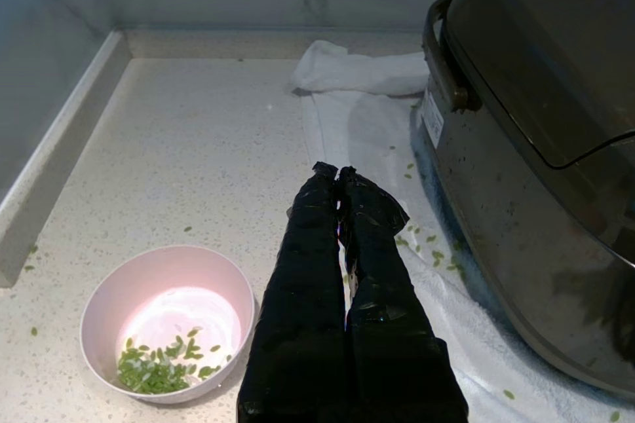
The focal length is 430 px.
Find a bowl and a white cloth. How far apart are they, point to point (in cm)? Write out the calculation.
Bowl: at (176, 294), depth ≈ 34.9 cm
White cloth: at (360, 122), depth ≈ 51.6 cm
Gap across the image ≈ 25.1 cm
Depth gap = 51.6 − 34.9 = 16.7 cm
Straight-line distance = √(gap across the image² + depth gap²) = √(25.1² + 16.7²) = 30.1 cm
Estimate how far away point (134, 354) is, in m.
0.316
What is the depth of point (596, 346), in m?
0.244
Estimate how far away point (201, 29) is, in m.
0.620
